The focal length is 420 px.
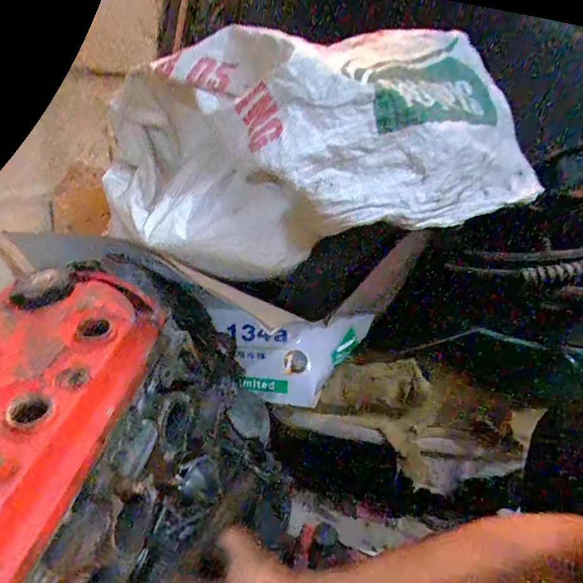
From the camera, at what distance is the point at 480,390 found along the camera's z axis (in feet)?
2.204

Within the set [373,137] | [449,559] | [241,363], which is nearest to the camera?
[449,559]

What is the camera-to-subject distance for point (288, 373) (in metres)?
0.655

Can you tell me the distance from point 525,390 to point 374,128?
480 millimetres

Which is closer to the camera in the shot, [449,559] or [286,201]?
[449,559]

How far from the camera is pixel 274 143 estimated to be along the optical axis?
1.361 ft

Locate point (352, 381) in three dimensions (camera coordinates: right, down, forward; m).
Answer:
(0.101, 0.149, 0.696)

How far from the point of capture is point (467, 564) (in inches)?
14.61

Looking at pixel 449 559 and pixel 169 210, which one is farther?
pixel 169 210

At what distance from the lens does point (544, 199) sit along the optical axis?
55.3 cm

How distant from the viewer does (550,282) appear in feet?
1.805

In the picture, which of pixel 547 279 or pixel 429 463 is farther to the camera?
pixel 429 463

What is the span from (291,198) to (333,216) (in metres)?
0.051

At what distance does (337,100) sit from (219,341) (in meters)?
0.383

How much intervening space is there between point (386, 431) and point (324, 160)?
489mm

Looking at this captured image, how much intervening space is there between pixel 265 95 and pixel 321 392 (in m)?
0.468

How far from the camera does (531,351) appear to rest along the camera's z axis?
0.613 m

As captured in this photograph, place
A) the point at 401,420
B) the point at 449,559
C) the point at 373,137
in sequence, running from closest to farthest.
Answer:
the point at 449,559 < the point at 373,137 < the point at 401,420

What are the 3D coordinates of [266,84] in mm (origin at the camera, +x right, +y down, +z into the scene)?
(-25, -209, 426)

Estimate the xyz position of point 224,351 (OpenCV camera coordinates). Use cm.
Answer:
(-10.2, 9.1, 64.5)

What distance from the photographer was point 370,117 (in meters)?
0.428

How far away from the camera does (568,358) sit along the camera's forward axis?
612mm

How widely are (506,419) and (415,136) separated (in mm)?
490
